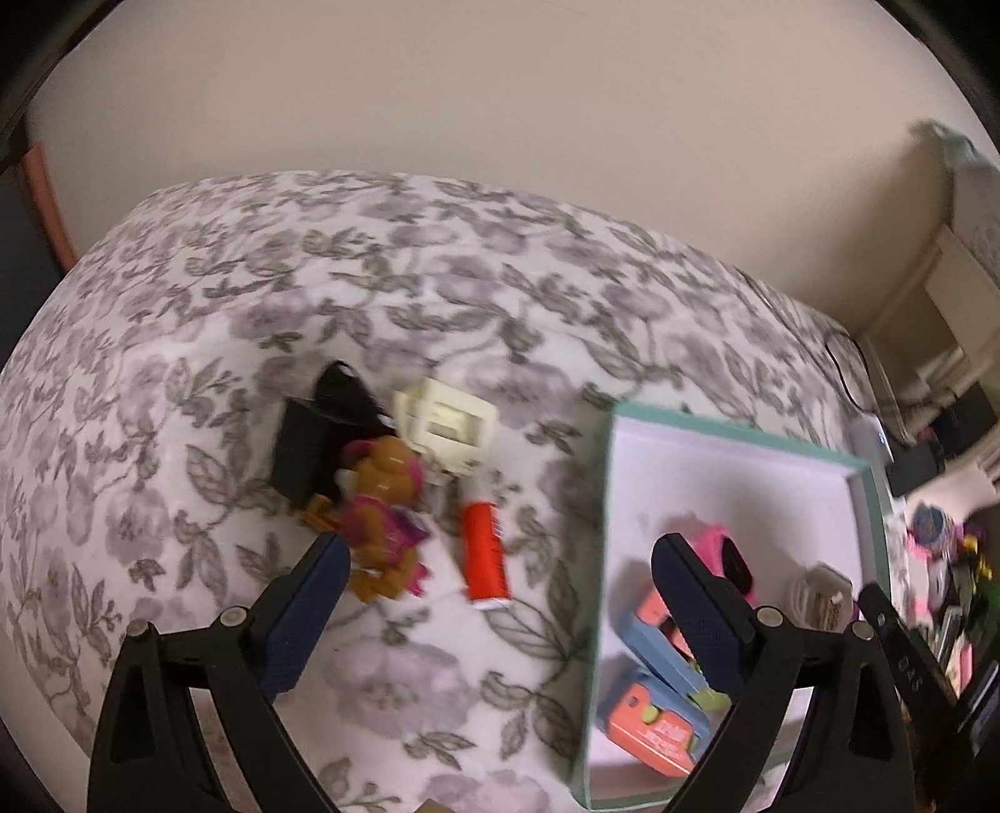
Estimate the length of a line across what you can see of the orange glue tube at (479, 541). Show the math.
Actual size ~ 1.9 cm
Edges: (464, 543), (502, 538)
Apparent size = sqrt((502 - 464)**2 + (543 - 538)**2) = 38 px
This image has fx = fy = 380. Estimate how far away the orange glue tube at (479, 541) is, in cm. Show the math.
Distance = focal length * actual size / apparent size = 380 * 1.9 / 38 = 19.0 cm
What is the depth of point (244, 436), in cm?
21.0
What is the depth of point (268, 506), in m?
0.192
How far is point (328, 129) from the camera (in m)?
0.362
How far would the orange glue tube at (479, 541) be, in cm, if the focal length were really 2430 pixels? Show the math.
Distance = focal length * actual size / apparent size = 2430 * 1.9 / 38 = 121.5 cm
